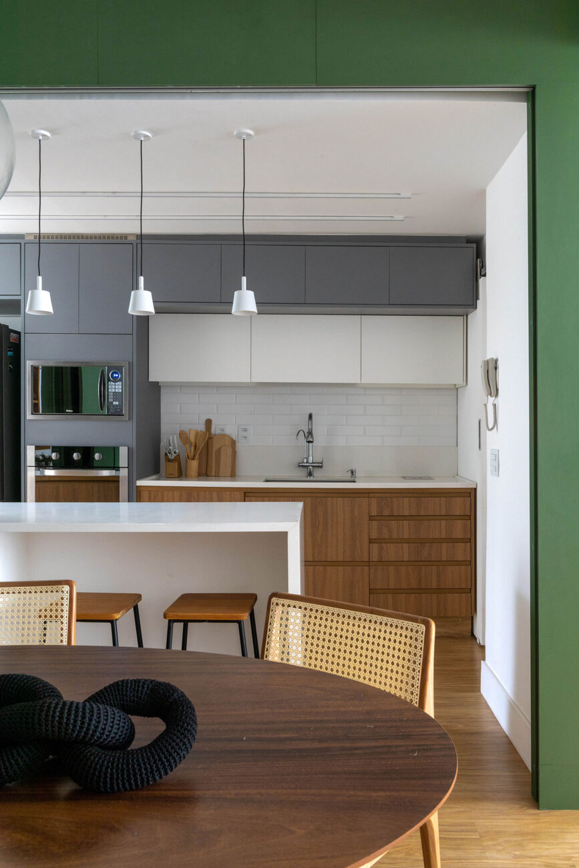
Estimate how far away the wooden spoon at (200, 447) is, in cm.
495.7
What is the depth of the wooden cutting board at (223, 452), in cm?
500.8
